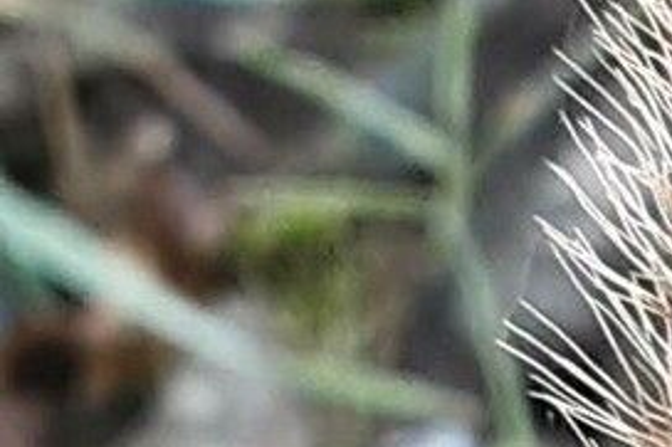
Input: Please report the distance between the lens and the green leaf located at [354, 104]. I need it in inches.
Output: 17 inches
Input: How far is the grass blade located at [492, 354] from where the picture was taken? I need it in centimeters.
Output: 40 centimeters
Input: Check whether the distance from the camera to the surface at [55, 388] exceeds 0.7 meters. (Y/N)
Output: N
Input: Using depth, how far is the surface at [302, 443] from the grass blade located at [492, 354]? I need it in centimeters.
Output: 4 centimeters
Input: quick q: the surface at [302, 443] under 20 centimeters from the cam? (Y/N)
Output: N
